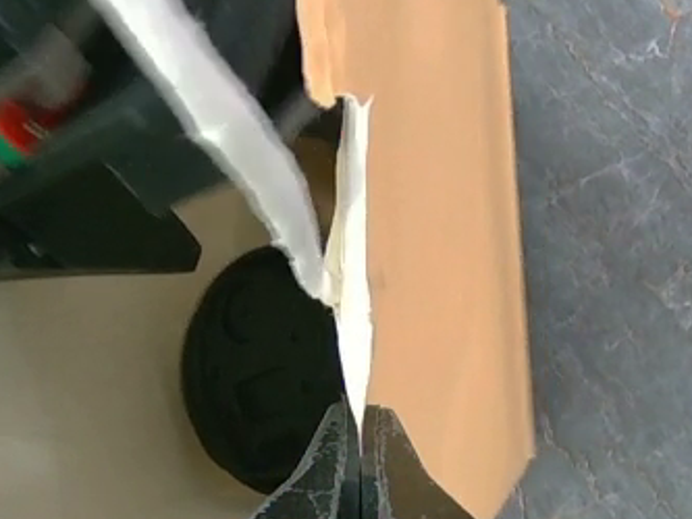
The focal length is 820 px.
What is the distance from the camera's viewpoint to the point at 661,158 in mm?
394

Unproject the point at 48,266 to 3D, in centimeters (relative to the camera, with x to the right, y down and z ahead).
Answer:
(-7.5, 0.2, 20.8)

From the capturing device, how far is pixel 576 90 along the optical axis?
0.404m

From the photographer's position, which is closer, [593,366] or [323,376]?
[323,376]

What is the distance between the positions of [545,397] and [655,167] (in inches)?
4.90

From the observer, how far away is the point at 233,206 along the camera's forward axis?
30.0 cm

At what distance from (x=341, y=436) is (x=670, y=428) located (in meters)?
0.300

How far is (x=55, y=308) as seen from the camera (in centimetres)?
23.2

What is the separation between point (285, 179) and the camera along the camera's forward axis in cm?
11.7

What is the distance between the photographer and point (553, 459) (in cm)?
38.2

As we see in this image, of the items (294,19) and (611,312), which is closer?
(294,19)

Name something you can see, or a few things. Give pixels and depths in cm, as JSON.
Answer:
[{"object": "black lid", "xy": [250, 364], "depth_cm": 27.7}]

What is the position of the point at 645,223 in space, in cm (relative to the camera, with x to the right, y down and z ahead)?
(14.5, -1.7, 39.1)

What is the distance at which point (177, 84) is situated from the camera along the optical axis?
100mm

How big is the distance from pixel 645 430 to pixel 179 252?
246 mm

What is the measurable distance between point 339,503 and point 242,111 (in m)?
0.051

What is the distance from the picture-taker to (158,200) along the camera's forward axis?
0.115 meters

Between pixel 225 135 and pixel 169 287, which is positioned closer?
pixel 225 135
